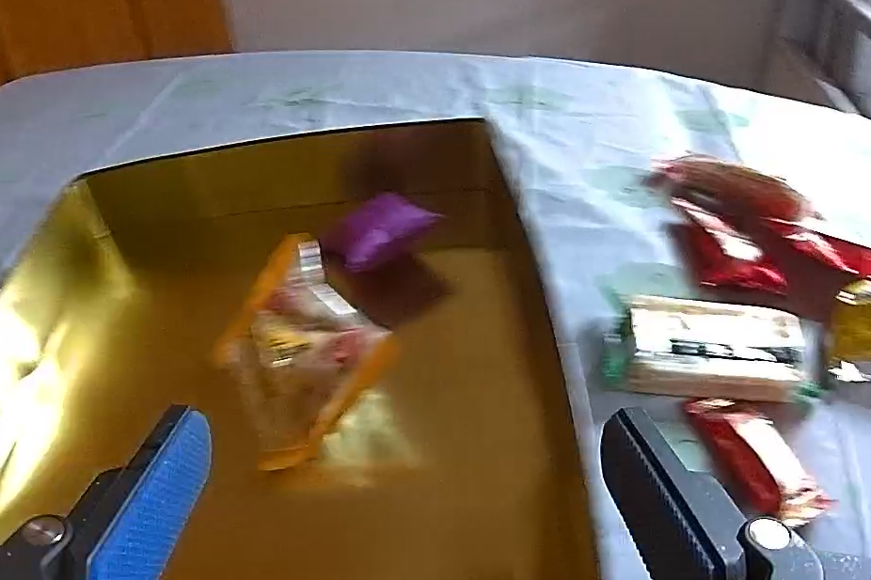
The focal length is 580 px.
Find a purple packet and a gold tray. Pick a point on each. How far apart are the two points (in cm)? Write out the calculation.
Purple packet: at (385, 227), depth ~ 29.8 cm
Gold tray: at (436, 524), depth ~ 20.9 cm
Gap in the image plane ~ 12.2 cm
Depth gap = 29.8 - 20.9 = 8.9 cm
Total distance = sqrt(gap in the image plane**2 + depth gap**2) = sqrt(12.2**2 + 8.9**2) = 15.1 cm
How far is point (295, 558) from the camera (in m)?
0.202
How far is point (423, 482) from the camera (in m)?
0.223
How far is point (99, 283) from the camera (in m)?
0.332
